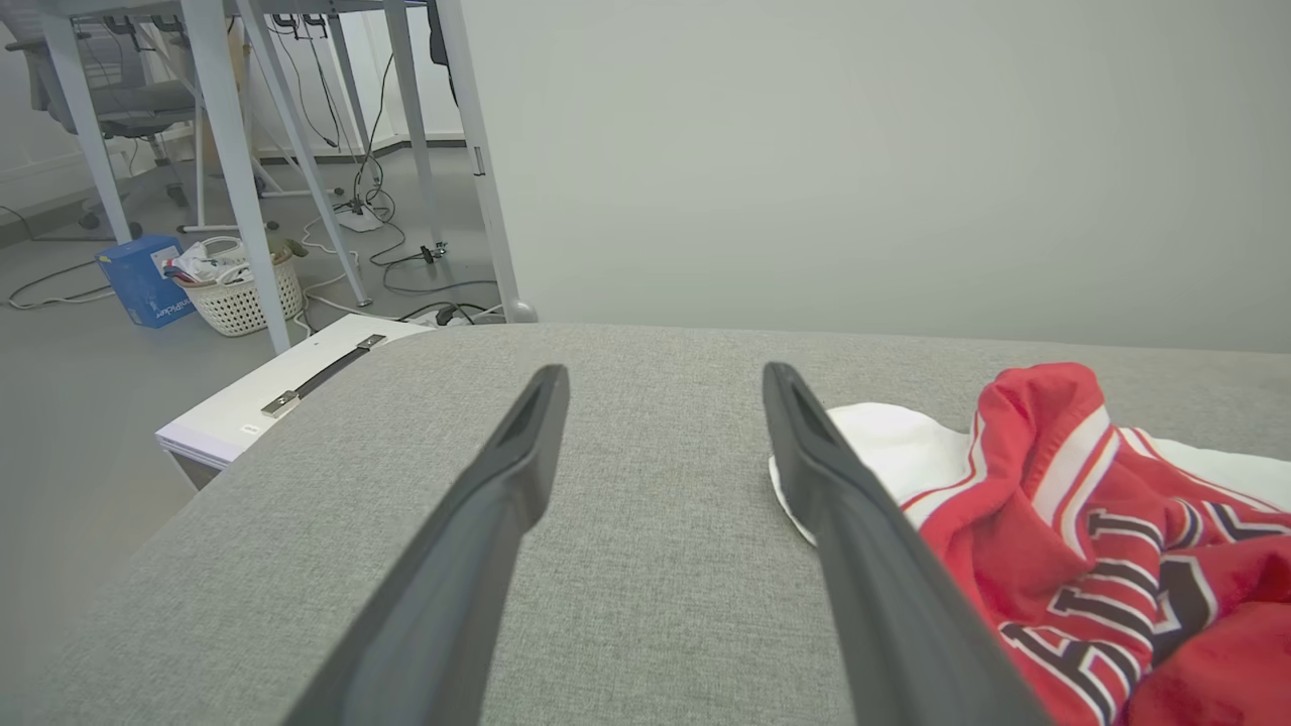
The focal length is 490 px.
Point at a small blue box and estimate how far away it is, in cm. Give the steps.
Pixel: (132, 263)
Endpoints: (134, 240), (164, 323)
Size in pixels = √((164 - 134)² + (323 - 240)²) = 88 px
Real size ≈ 21.9 cm
Depth = focal length × real size / size in pixels = 490 × 21.9 / 88 = 121.9 cm
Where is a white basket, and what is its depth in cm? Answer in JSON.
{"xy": [226, 304], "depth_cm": 111.2}
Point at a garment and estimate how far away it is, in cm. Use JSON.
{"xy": [1104, 532], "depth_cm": 18.4}
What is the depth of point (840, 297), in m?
0.60
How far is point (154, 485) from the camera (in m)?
0.79
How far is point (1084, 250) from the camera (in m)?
0.52
